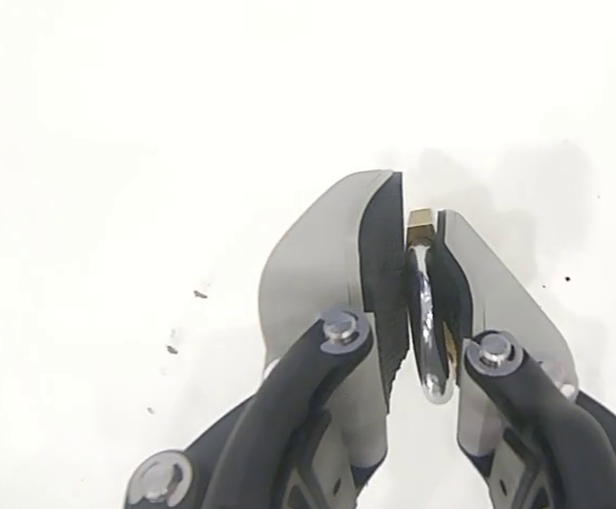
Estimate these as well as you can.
camera to the lock located at (424, 315) distance pls
Measure in centimetres. Answer in a sentence.
Looking through the camera, the lock located at (424, 315) is about 11.7 cm away.
Would the point at (21, 9) be more than 31 cm from the camera in this shot? Return a boolean.
False
distance camera the point at (43, 4)
Measure in centimetres. Answer in a sentence.
The camera is separated from the point at (43, 4) by 19.9 cm.
The point at (206, 370) or the point at (527, 23): which one is nearer the camera? Answer in a sentence.
When the point at (206, 370) and the point at (527, 23) are compared by distance to the camera, the closer is the point at (527, 23).
distance from camera to the point at (549, 487)? Measure in centimetres. Answer in a sentence.
The z-distance from the camera to the point at (549, 487) is 6.8 cm.
